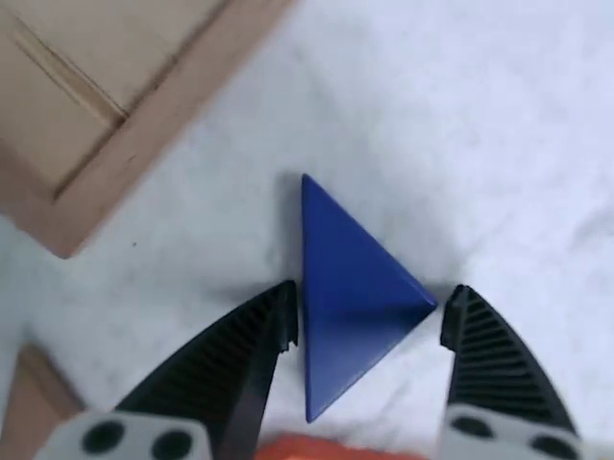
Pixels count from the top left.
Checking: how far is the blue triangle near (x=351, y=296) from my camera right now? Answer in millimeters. 113mm
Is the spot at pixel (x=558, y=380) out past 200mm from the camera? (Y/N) N
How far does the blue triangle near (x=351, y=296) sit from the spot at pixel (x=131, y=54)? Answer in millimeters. 79mm
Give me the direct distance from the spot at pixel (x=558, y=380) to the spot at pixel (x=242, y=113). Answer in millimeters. 118mm
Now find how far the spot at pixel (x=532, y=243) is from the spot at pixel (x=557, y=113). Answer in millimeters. 34mm
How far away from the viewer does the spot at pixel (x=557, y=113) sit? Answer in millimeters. 110mm
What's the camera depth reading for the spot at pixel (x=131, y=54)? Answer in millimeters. 100mm
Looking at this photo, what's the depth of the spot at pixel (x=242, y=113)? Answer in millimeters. 106mm
